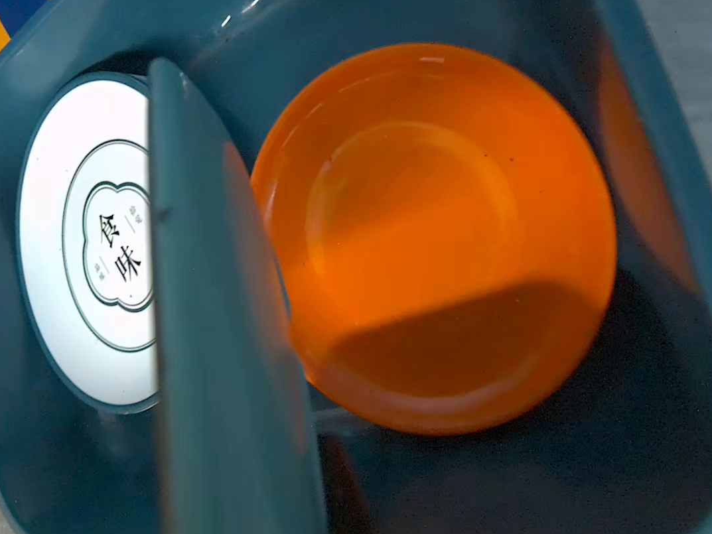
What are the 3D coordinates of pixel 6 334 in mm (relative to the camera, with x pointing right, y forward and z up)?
(-226, 267, -42)

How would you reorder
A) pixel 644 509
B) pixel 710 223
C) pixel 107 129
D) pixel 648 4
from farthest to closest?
pixel 107 129
pixel 648 4
pixel 644 509
pixel 710 223

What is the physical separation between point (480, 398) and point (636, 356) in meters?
0.05

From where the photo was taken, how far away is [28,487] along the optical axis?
0.26m

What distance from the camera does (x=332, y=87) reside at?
0.19 meters

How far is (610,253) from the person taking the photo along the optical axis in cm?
16.6

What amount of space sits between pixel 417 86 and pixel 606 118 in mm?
68

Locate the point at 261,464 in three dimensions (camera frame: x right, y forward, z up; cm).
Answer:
(-1.3, 6.3, -2.5)

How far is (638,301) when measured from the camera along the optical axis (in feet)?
0.57

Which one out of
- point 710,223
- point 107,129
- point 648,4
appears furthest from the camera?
point 107,129

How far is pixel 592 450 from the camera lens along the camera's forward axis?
17.3 centimetres

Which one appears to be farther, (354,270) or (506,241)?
(354,270)

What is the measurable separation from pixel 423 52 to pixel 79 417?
0.992 feet

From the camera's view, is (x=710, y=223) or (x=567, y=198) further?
(x=567, y=198)

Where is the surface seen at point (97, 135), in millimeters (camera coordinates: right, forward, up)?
(-155, 241, 73)

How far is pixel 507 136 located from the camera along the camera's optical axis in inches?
6.98

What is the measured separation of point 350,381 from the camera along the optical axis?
211mm

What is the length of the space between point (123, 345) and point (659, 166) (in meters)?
0.26

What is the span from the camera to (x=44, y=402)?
27.9 cm

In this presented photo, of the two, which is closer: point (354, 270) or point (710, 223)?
point (710, 223)

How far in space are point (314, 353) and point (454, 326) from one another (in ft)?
0.21

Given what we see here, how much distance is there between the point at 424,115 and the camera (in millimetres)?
185

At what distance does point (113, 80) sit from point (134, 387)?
6.25 inches
